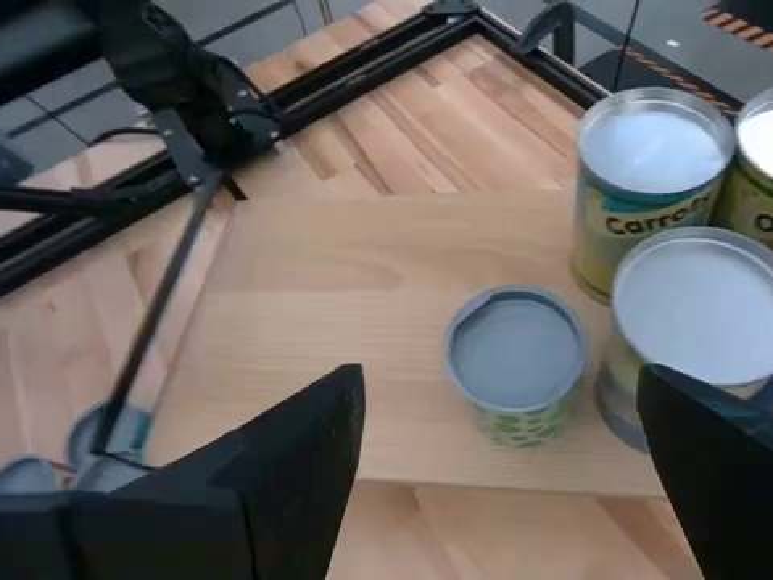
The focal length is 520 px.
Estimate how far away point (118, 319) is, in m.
0.543
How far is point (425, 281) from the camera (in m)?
0.336
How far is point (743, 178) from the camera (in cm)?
23.0
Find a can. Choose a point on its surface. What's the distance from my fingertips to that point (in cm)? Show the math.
Where the fingertips would meet: pixel (509, 382), depth ≈ 10.9 cm
Can: pixel (654, 134), depth ≈ 24.2 cm
Forward = object depth − fingertip depth = 24.2 − 10.9 = 13.3 cm
Right of the fingertips ≈ 8.0 cm
Down from the fingertips ≈ -9.2 cm
Distance = √(forward² + right² + down²) = √(13.3² + 8.0² + (-9.2)²) = 18.0 cm
